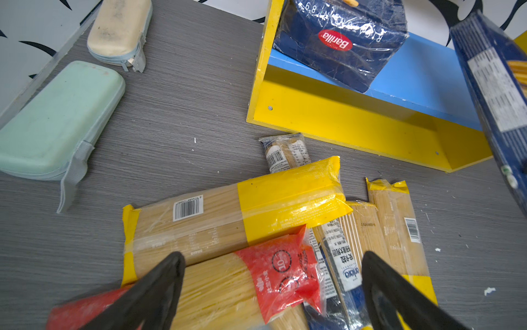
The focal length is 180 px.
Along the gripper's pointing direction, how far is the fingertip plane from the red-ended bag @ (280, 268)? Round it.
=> 6 cm.
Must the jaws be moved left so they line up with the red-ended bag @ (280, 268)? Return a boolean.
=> False
